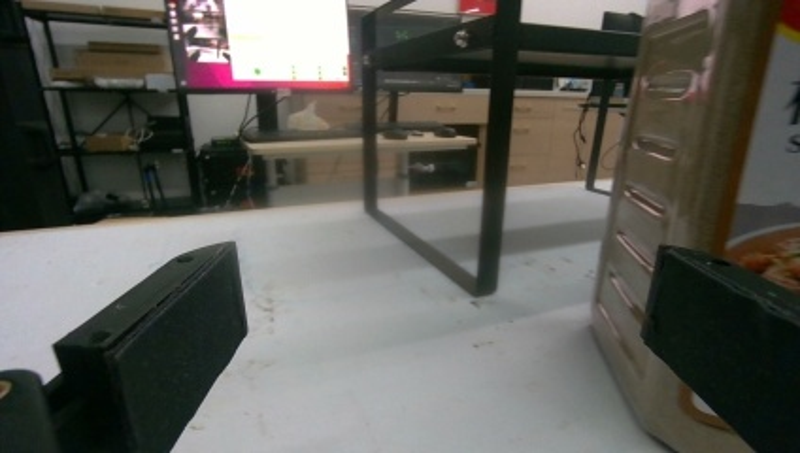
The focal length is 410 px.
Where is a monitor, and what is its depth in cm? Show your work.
Position in the image: (268, 44)
Opposite edges: (170, 46), (348, 46)
Span in pixels = 348 - 170 = 178 px
Actual span ≈ 57.8 cm
Depth = focal length * actual span / span in pixels = 410 * 57.8 / 178 = 133.1 cm
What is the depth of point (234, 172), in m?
2.429
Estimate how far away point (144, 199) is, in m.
2.440
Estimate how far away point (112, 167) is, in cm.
251.5
